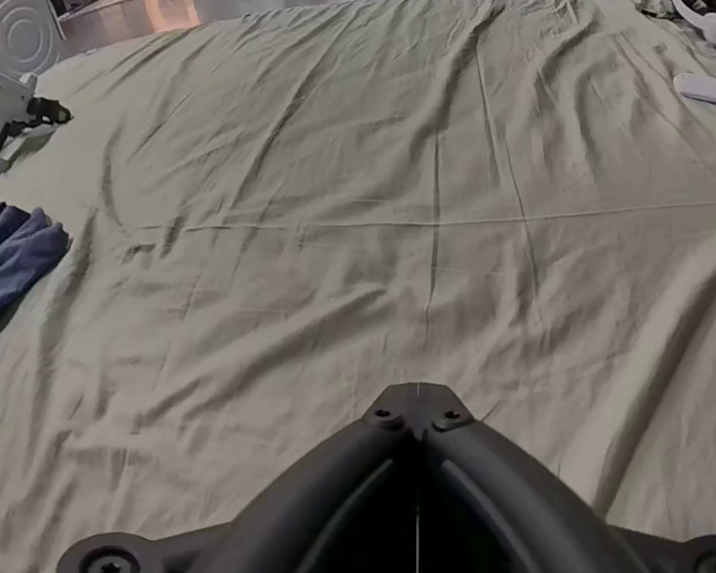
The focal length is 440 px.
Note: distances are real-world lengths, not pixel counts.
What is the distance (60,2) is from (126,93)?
7.290 meters

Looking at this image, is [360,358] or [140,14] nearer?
[360,358]

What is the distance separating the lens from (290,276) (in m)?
0.364

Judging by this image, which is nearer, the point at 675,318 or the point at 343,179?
the point at 675,318

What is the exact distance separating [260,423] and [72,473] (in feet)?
0.516

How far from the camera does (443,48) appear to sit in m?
0.605

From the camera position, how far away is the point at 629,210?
33.8 cm

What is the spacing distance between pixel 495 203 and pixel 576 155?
113mm

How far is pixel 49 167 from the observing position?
595 mm

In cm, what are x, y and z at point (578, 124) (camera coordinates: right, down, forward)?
(24.3, -17.5, 42.6)

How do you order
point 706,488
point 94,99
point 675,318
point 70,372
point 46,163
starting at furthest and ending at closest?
1. point 94,99
2. point 46,163
3. point 70,372
4. point 675,318
5. point 706,488

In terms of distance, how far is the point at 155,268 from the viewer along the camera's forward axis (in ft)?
1.300

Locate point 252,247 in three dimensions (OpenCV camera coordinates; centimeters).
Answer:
(-9.4, -3.2, 39.2)

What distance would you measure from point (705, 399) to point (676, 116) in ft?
1.184

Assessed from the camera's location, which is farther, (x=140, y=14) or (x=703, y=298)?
(x=140, y=14)

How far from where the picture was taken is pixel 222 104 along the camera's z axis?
1.958 ft

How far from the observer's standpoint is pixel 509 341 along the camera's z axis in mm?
291

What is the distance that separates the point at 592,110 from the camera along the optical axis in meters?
0.438

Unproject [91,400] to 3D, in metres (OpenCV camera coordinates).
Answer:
(-0.212, 0.097, 0.314)

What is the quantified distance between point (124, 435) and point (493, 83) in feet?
1.805

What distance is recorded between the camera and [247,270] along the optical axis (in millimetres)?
375

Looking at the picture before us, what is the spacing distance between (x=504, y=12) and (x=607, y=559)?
2.852ft

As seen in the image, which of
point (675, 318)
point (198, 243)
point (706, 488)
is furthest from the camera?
point (198, 243)
